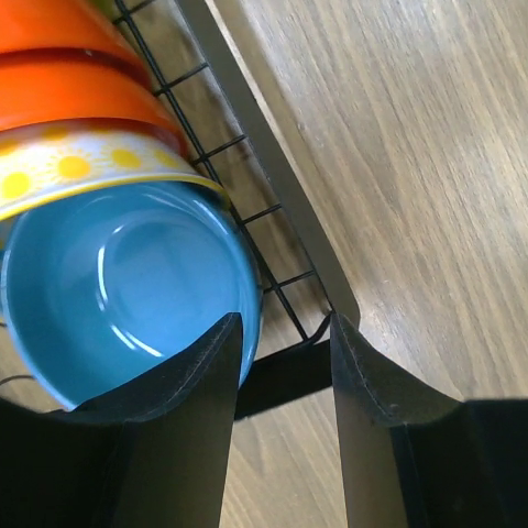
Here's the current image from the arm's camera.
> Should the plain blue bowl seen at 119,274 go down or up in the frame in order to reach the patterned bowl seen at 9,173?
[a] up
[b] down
a
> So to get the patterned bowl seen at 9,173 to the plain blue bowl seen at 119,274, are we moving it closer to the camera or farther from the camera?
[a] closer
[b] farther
b
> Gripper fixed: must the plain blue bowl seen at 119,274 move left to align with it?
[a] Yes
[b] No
b
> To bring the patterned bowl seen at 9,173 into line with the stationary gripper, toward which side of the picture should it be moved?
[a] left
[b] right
b
